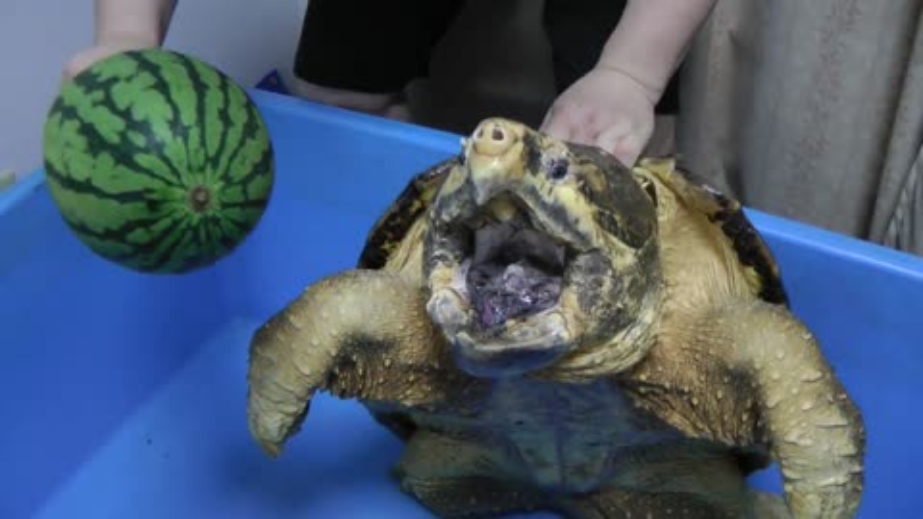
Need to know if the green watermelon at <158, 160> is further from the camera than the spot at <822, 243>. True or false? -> false
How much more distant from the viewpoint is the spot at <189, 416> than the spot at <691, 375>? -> 0.50 m behind.
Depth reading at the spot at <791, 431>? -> The spot at <791, 431> sits about 1.37 m away.
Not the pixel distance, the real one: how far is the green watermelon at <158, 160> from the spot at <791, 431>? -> I'd say 0.55 m.
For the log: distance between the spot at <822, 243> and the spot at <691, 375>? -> My estimate is 0.35 m.
